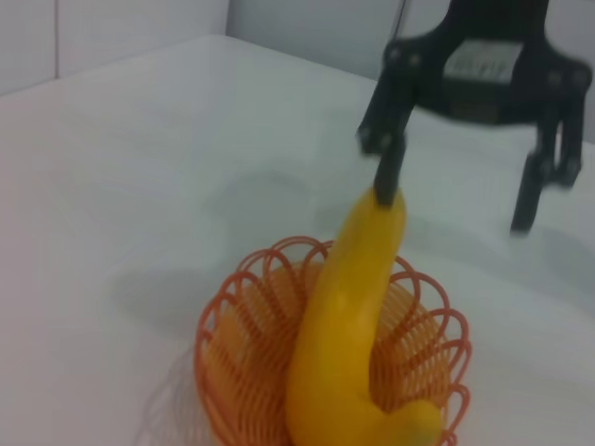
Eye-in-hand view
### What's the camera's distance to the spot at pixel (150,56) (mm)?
783

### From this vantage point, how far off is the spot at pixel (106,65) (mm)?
720

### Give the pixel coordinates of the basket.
(240,369)

